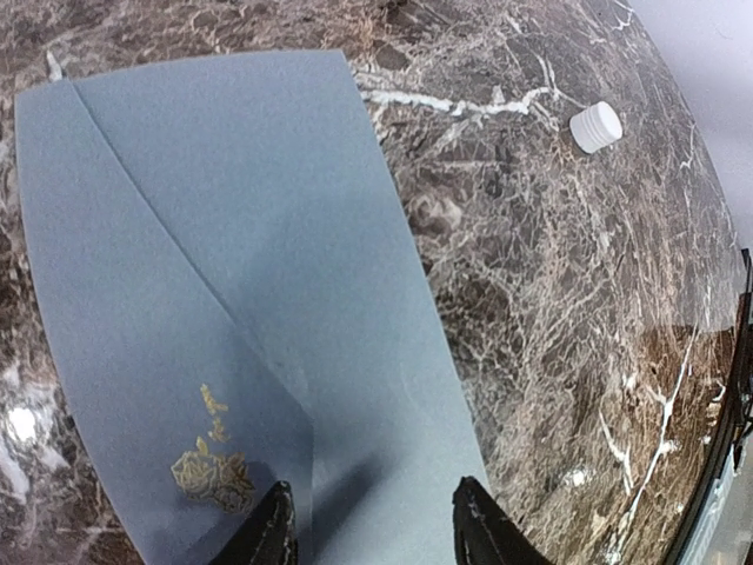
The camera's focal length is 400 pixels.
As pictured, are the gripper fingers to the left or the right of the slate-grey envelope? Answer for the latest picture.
Right
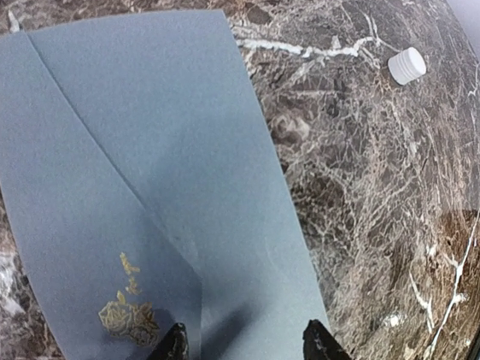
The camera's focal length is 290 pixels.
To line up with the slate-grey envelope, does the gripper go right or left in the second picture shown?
Left
